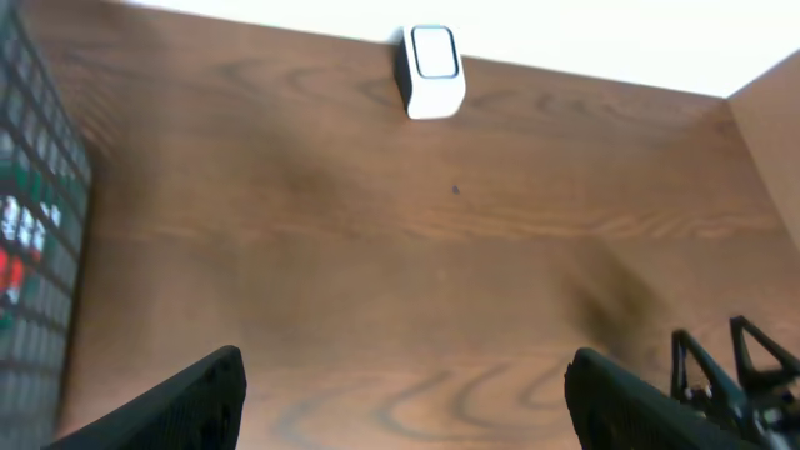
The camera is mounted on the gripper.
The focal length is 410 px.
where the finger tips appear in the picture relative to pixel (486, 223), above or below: below
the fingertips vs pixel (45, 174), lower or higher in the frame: lower
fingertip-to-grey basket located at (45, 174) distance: 15.1 inches
